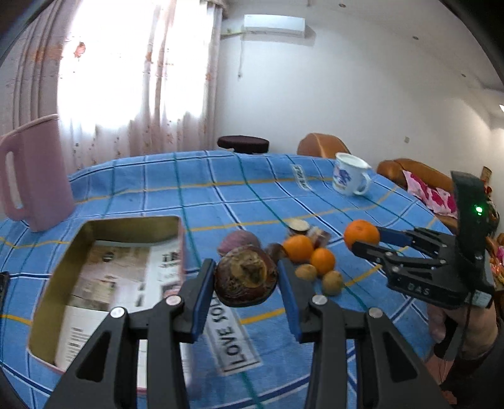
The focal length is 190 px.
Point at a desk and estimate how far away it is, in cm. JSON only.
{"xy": [315, 195], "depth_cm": 44.3}
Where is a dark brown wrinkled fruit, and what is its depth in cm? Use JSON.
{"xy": [246, 278], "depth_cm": 10.3}
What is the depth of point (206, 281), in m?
0.095
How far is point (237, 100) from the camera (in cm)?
224.1
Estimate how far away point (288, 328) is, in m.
0.158
